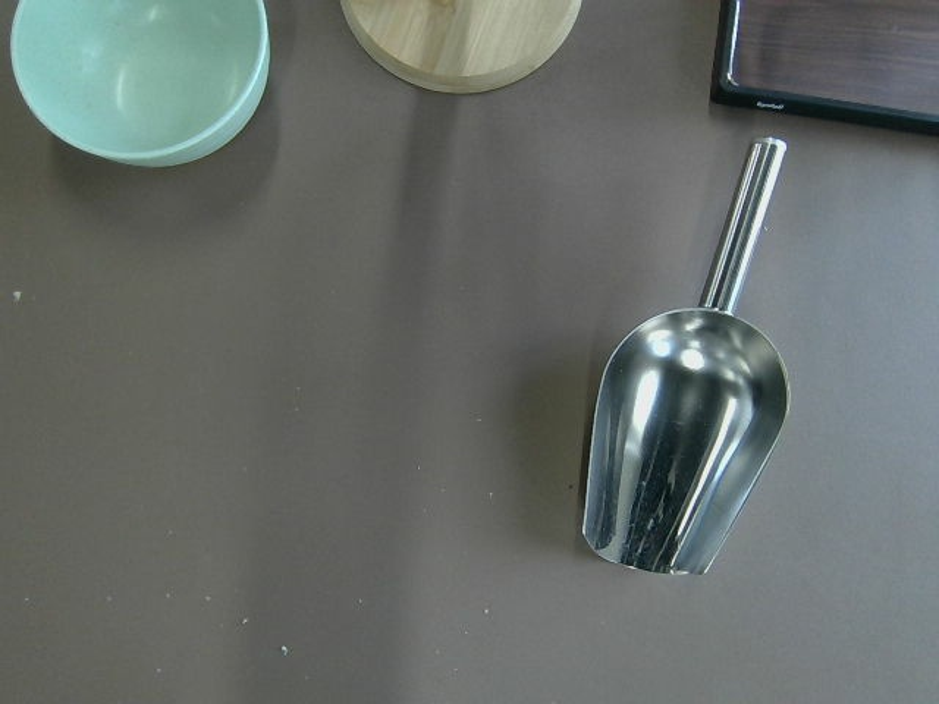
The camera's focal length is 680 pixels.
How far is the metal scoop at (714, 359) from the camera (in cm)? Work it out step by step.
Real span: about 8.3 cm
Opposite edges: (643, 324), (788, 396)
Apparent span = sqrt((788 - 643)^2 + (396 - 324)^2) = 162 px
Distance from the camera = focal length * real span / apparent span = 680 * 8.3 / 162 = 34.8 cm
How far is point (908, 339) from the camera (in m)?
0.395
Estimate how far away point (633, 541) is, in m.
0.371
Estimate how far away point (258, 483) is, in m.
0.385
